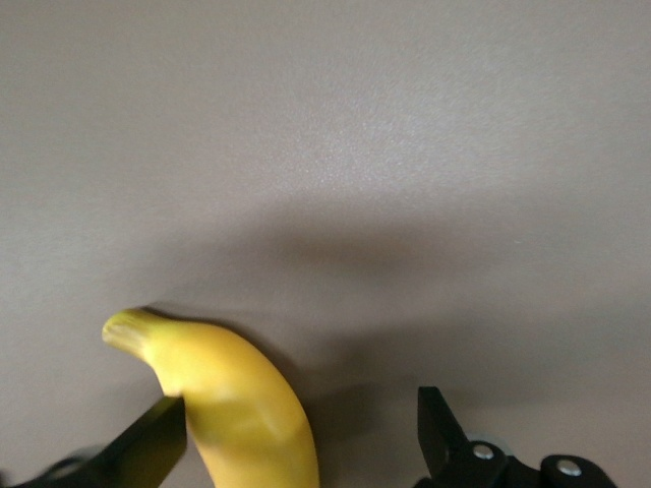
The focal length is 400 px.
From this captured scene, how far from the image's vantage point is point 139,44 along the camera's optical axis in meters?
0.156

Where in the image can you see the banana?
(239, 402)

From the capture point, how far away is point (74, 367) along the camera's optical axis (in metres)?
0.181

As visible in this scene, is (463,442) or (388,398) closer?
(463,442)

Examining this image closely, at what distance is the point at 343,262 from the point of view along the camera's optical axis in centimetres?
16.1

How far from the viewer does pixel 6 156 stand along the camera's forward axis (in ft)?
0.554

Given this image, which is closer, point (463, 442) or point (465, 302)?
point (463, 442)

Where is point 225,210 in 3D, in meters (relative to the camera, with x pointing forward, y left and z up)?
(0.163, 0.043, 0.015)

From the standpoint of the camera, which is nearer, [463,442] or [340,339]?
[463,442]

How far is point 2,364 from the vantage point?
0.604 ft

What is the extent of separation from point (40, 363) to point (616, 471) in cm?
25.6

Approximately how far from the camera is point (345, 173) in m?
0.156

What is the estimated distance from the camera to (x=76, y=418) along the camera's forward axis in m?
0.184

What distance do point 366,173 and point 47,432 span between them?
0.633 feet

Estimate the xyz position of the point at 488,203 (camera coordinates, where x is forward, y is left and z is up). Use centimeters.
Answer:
(15.2, -6.2, 1.7)

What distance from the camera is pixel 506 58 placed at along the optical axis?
0.144m

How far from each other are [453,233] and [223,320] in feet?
0.337

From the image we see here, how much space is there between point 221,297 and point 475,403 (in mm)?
116
